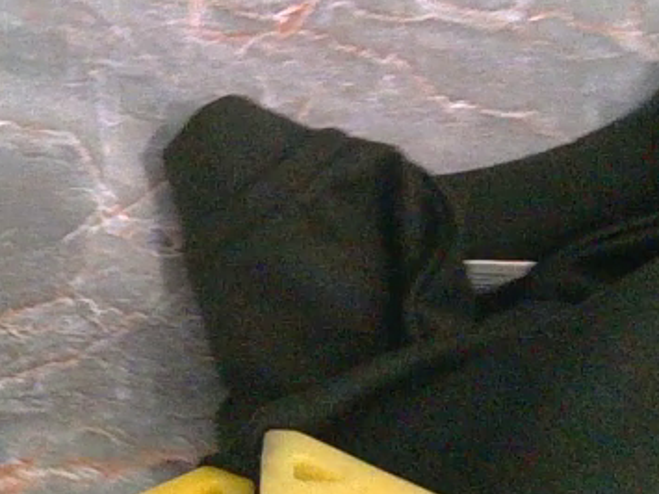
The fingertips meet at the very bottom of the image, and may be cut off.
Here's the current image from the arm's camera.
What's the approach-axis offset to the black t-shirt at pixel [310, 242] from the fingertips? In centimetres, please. 5.3 centimetres.
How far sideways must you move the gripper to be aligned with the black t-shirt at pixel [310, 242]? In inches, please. Right by 0.4 inches.
